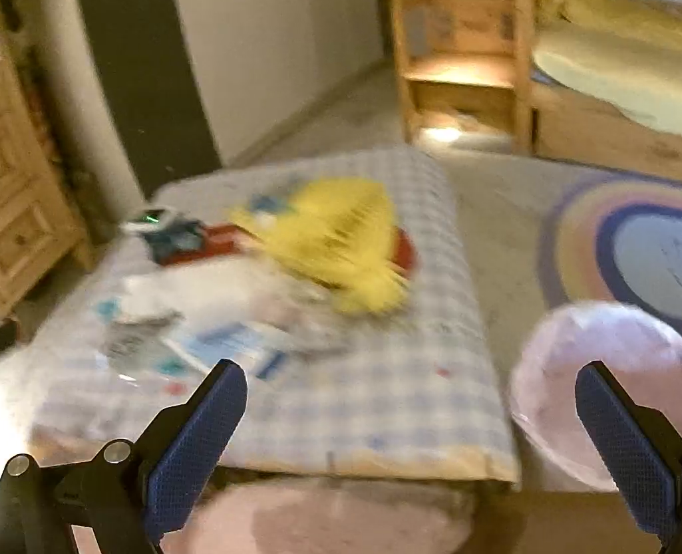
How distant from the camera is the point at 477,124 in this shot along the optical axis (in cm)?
145.9

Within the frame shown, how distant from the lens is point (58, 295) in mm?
1252

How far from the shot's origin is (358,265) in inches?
12.71

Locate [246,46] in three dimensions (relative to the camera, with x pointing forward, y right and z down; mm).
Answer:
(1438, -415, -907)

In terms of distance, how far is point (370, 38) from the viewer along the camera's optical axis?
220.3 centimetres

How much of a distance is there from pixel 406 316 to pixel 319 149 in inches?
55.35

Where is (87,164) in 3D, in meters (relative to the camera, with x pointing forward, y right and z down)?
(1.310, -0.989, -0.400)

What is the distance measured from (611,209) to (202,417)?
4.136ft

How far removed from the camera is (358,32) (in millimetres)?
2093

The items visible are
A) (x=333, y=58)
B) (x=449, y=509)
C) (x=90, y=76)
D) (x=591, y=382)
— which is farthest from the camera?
(x=333, y=58)

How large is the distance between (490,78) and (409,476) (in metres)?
1.36

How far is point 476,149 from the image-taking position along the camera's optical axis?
4.590 feet

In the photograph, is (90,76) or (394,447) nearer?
(394,447)

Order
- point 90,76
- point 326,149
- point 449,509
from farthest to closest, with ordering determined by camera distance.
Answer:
point 326,149 > point 90,76 > point 449,509

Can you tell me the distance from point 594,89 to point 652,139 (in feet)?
0.88

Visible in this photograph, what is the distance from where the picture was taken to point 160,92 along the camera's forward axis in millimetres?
1181

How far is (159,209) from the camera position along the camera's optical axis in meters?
0.57

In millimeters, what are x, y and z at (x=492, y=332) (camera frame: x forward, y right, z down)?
(820, 315, 120)

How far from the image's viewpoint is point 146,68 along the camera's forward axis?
1.10 meters

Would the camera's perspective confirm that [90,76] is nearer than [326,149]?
Yes

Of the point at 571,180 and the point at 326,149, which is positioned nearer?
the point at 571,180

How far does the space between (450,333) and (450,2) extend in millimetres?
1573

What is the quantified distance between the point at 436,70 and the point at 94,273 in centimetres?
146.3
